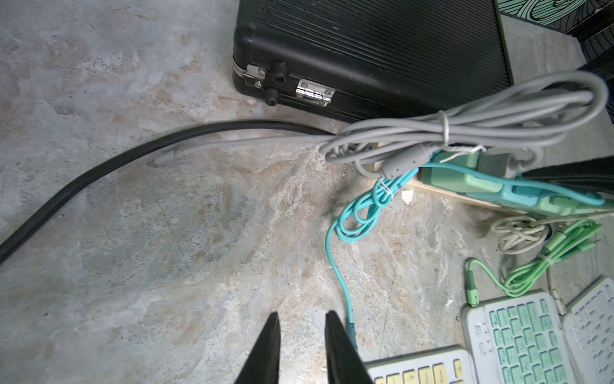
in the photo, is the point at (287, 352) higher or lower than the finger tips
lower
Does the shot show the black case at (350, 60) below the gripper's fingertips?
no
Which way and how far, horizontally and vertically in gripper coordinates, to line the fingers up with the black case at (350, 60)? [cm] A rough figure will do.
right by 4 cm, up by 10 cm
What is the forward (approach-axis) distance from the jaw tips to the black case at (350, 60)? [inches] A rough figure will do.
around 5 in
